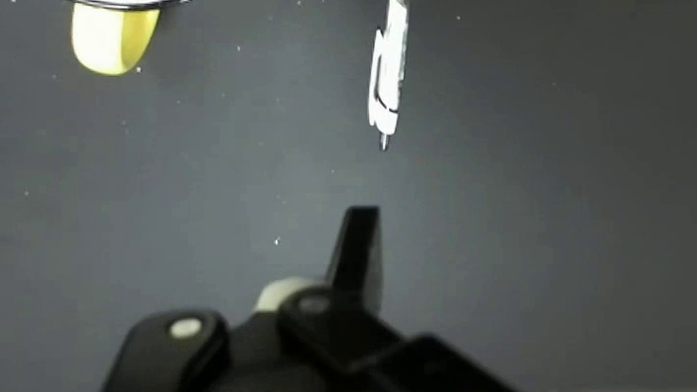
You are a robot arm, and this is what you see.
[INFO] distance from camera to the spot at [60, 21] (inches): 12.9
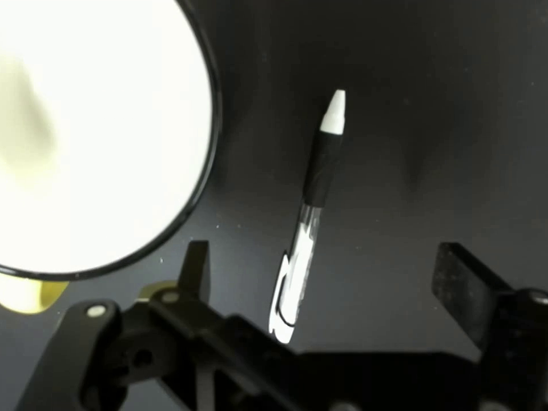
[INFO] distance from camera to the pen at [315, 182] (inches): 8.0
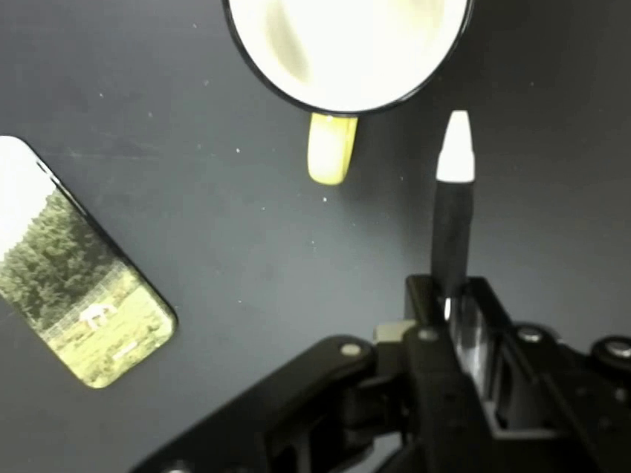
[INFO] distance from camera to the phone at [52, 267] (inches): 13.3
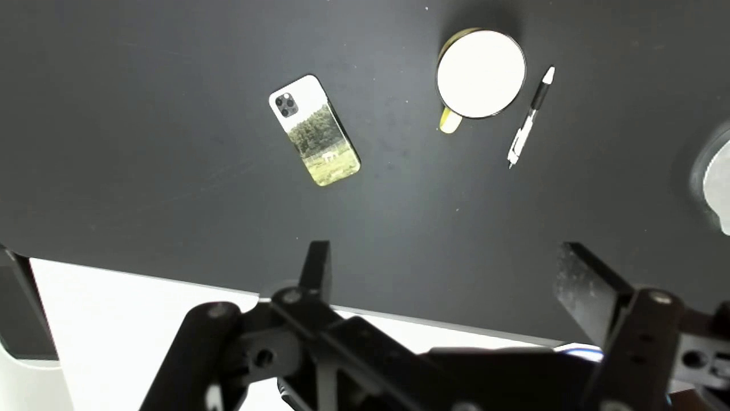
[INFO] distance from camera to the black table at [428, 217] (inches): 25.2
